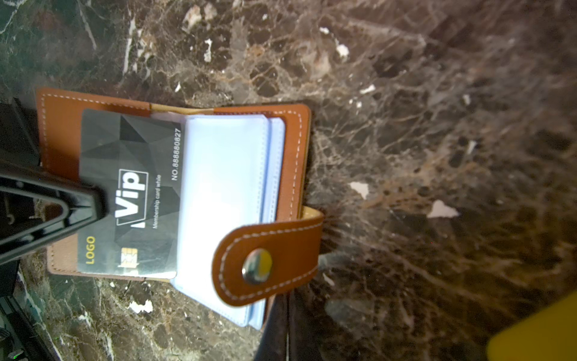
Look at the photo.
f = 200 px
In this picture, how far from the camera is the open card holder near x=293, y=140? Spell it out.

nine centimetres

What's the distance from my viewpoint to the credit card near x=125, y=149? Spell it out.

eleven centimetres

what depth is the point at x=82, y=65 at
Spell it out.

nineteen centimetres

